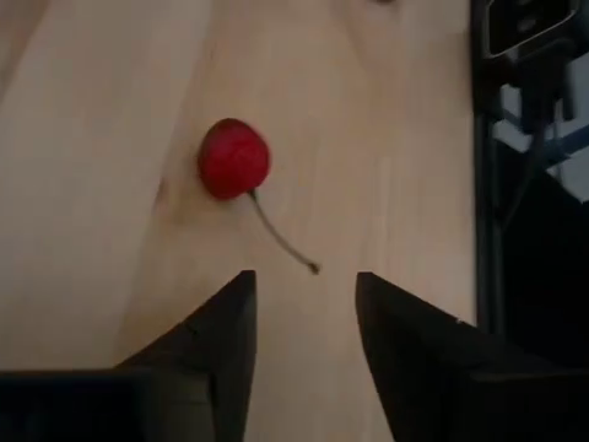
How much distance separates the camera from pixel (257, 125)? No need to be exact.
0.15 m
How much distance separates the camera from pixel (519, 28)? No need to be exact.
0.22 m
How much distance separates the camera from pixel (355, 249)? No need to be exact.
0.16 m
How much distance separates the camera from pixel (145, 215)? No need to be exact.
0.12 m
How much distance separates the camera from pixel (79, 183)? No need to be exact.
0.11 m
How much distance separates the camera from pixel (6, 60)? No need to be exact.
0.11 m
